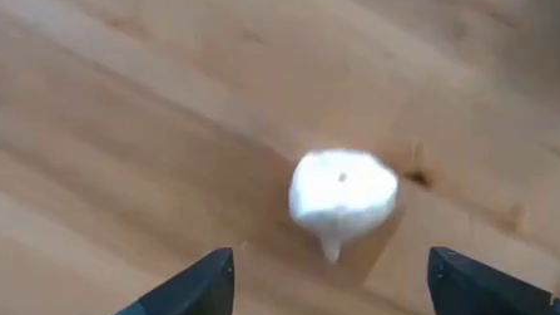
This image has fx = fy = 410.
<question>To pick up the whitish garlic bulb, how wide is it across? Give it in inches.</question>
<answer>around 1.3 inches</answer>
